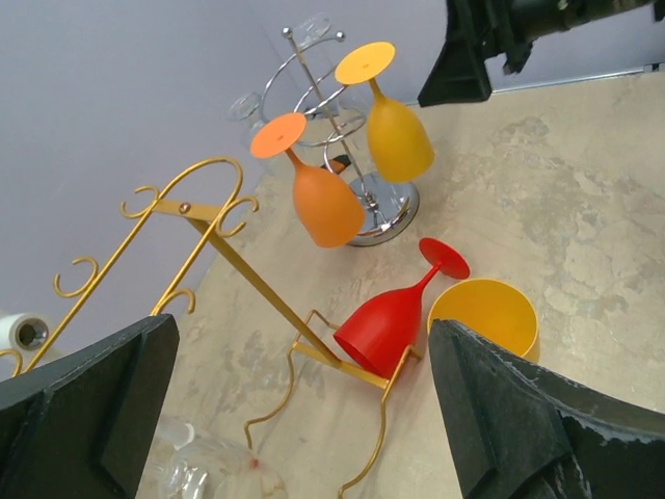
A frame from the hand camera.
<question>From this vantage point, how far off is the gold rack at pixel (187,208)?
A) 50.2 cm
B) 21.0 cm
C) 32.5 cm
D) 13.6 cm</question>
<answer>C</answer>
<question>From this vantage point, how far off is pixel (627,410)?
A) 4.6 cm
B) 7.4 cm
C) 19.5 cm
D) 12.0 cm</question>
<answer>B</answer>
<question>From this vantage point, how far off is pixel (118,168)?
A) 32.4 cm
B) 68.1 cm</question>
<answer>B</answer>
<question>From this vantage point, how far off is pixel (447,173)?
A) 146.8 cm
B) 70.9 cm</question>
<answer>B</answer>
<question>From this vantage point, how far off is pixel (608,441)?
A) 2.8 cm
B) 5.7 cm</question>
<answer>B</answer>
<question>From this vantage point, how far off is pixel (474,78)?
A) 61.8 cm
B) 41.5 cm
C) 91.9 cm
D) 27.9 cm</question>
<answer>B</answer>
